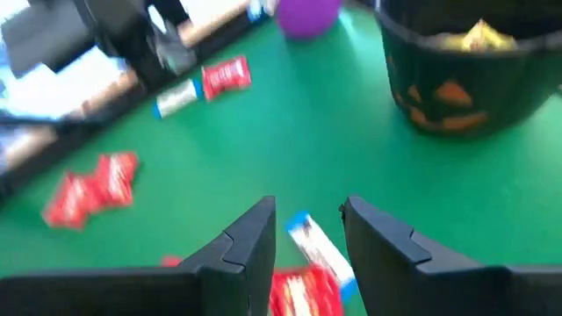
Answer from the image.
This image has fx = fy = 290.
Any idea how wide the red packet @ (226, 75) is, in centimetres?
Best guess: 8.3 centimetres.

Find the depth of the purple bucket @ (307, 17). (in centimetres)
It's about 45.0 centimetres away.

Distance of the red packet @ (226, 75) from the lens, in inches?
19.0 inches or so.

